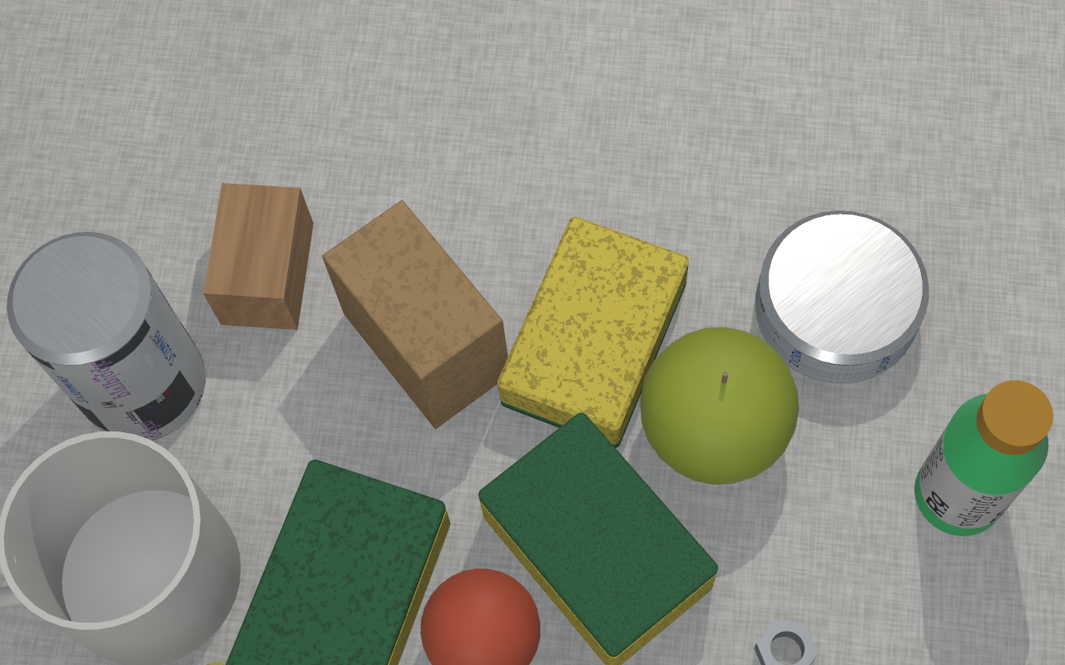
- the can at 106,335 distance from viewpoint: 29.2 in
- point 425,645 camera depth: 30.3 in
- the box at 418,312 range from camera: 31.1 in
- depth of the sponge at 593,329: 32.7 in
